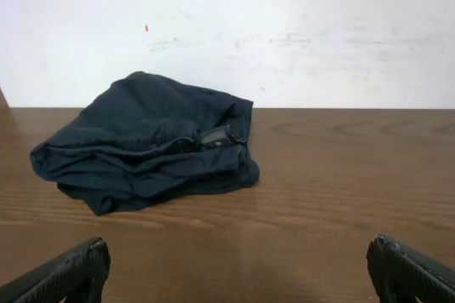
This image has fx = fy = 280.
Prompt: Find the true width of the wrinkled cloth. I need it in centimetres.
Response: 30.4 cm or so.

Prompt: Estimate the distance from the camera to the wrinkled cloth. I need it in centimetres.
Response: That's 31.7 cm.

